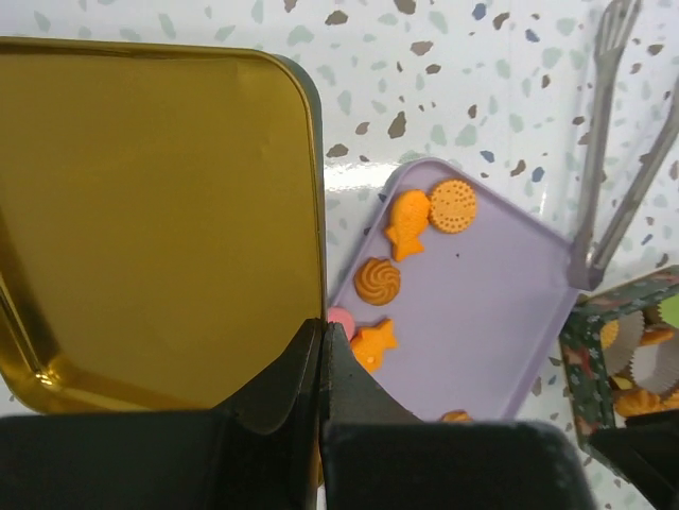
the swirl cookie at 378,278 broader than 90 mm Answer: no
Is it the swirl cookie at 378,278 or the gold tin lid that's farther from the camera? Answer in a sentence. Answer: Between the gold tin lid and the swirl cookie at 378,278, the one that lies farther from the camera is the swirl cookie.
